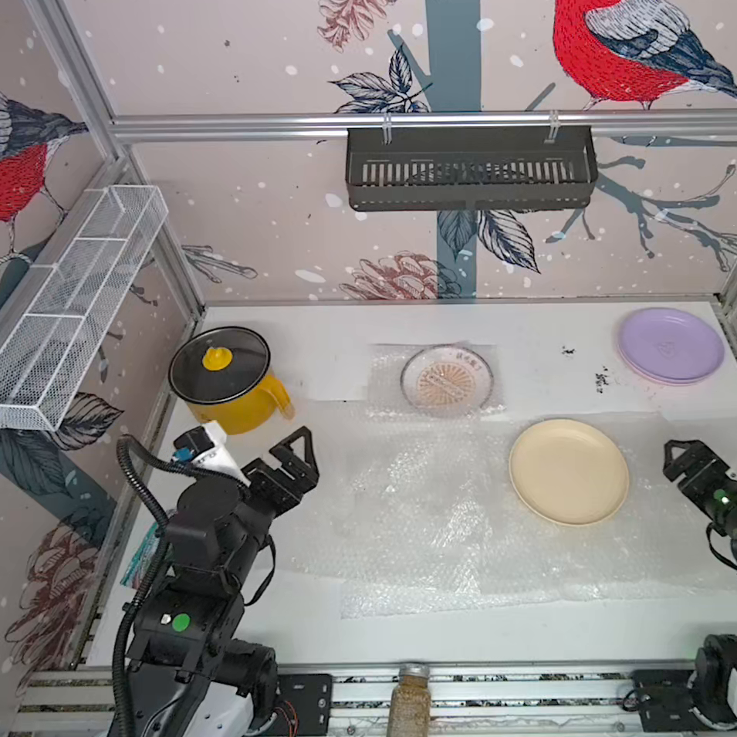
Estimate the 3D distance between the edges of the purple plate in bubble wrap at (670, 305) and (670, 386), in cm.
20.1
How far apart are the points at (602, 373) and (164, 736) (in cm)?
89.1
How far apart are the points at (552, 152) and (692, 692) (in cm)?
82.2
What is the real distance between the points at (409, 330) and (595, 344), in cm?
38.5
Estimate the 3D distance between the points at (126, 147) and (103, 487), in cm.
58.4
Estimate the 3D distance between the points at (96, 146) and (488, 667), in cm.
103.1
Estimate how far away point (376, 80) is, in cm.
92.7
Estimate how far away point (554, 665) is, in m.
0.798
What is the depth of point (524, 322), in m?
1.233
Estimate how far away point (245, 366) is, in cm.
96.4
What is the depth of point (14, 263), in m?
0.767
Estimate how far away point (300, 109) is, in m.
0.957
